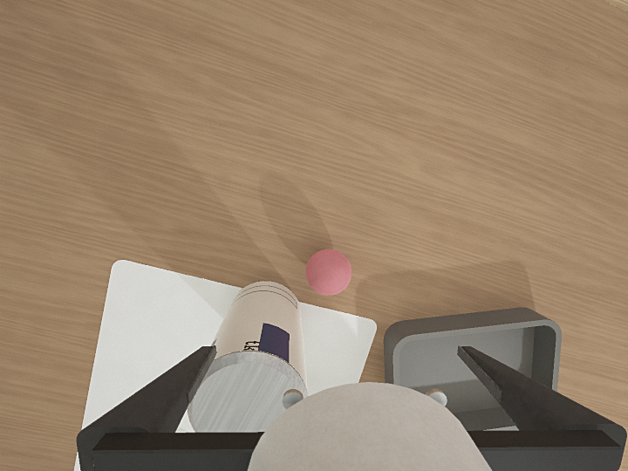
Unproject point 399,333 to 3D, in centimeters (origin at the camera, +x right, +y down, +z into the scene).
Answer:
(8.0, 9.1, 27.2)

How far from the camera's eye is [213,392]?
0.506 ft

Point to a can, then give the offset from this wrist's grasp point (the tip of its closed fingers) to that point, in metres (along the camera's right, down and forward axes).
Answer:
[252,362], offset (-0.043, 0.016, 0.026)

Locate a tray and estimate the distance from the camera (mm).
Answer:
(454, 376), 304 mm

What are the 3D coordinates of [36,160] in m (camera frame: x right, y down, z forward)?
(-0.226, -0.061, 0.239)

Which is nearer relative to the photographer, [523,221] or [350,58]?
[350,58]

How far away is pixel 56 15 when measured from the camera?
0.222 meters

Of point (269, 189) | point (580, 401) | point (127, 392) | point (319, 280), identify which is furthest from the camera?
point (580, 401)

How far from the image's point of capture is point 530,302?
29.9 cm

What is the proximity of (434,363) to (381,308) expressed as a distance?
83 mm

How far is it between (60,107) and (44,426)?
0.963 feet

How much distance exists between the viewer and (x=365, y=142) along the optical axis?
25.7 cm

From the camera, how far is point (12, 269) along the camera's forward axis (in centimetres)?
25.3

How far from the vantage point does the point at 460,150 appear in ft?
0.870

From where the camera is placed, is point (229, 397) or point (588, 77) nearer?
point (229, 397)

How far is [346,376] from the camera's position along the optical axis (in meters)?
0.296

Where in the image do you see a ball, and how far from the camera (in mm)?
[328,272], 235 mm

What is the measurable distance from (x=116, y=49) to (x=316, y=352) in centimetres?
31.1

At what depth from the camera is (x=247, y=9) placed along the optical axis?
0.761ft

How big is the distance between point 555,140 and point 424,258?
16.0 cm
